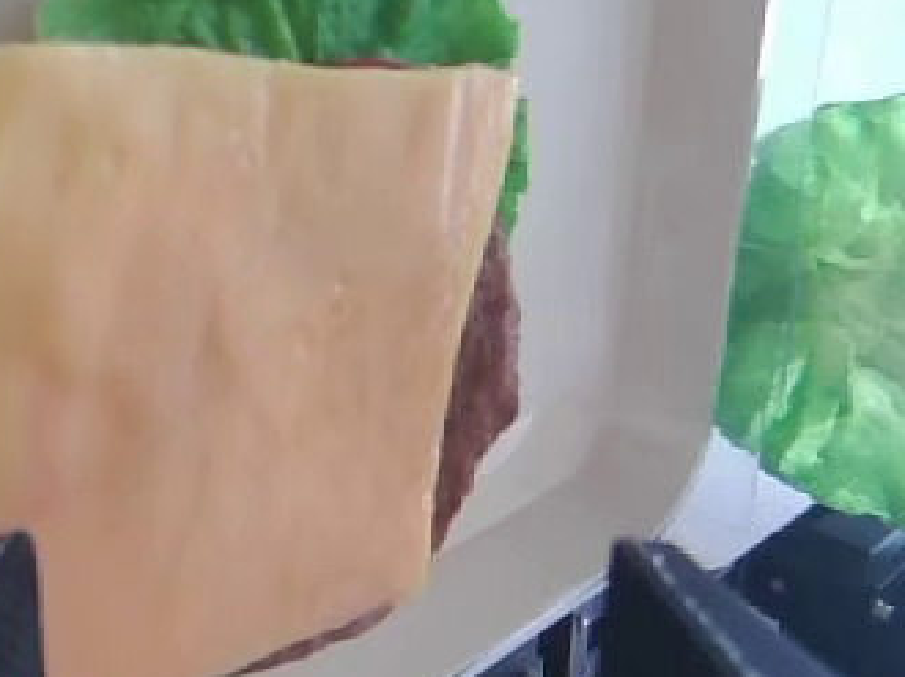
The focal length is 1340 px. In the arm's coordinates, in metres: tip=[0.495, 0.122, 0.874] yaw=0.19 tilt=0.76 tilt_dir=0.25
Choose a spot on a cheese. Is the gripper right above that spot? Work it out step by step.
Cheese: at (218, 291)
Going straight down, the gripper lands at: (42, 434)
Gap right in the image ≈ 0.026 m
Gap up in the image ≈ 0.011 m
Image right, in the arm's axes = (cos(yaw), sin(yaw)) = (cos(0.19), sin(0.19)) = (0.982, 0.189)
Image up, in the arm's axes = (-sin(yaw), cos(yaw)) = (-0.189, 0.982)
Move = gap right × image right + gap up × image up = 0.026 × (0.982, 0.189) + 0.011 × (-0.189, 0.982) = (0.023, 0.016) m
New position = tip + move = (0.495, 0.122) + (0.023, 0.016) = (0.518, 0.138) m
Length of the move = √(0.023² + 0.016²) = 0.028 m
Lined up (within 0.02 m)? 0.028 ≥ 0.02, so no
